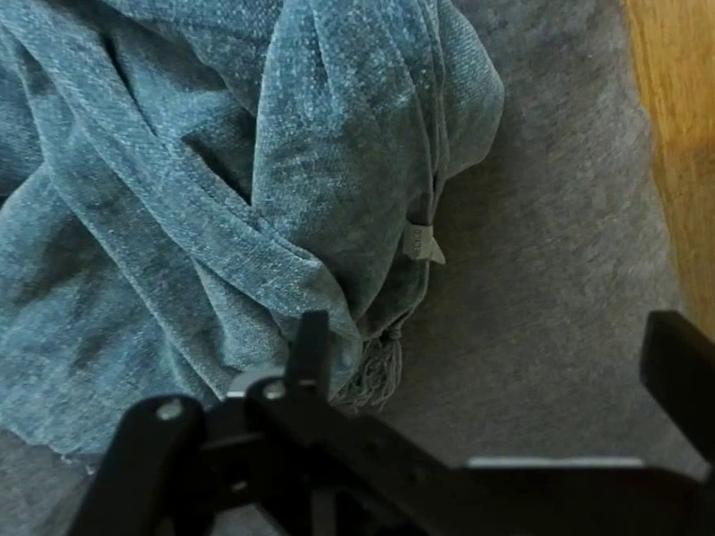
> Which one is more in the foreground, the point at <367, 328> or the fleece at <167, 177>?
The fleece at <167, 177>, I think.
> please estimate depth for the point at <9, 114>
That's 42.4 cm.
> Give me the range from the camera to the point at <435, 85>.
Roughly 31.7 cm from the viewpoint.
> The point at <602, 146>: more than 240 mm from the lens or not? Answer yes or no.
Yes
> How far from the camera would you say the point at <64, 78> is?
Roughly 33.0 cm from the viewpoint.
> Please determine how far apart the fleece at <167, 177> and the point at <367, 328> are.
About 21.7 cm apart.
